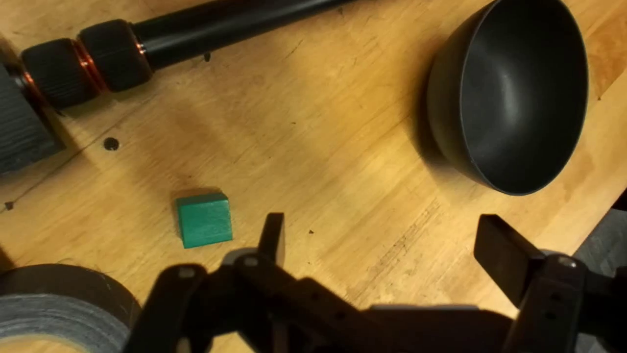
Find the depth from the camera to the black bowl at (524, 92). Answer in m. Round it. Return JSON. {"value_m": 0.36}
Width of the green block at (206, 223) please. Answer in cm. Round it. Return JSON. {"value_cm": 4}
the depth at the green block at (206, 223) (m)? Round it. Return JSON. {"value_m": 0.25}
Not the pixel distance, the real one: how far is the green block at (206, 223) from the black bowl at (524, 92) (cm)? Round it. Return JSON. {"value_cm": 33}
